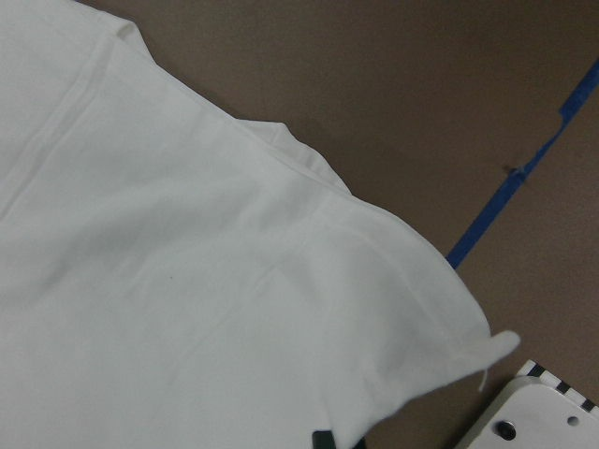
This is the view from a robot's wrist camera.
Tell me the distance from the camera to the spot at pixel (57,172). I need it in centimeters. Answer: ~31.0 centimeters
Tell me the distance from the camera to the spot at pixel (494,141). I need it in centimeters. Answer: ~28.6 centimeters
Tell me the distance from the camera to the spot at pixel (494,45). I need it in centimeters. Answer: ~28.5 centimeters
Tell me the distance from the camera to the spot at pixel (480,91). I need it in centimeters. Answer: ~28.7 centimeters
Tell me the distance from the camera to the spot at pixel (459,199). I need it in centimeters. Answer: ~29.0 centimeters
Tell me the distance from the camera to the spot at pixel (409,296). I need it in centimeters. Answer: ~24.0 centimeters
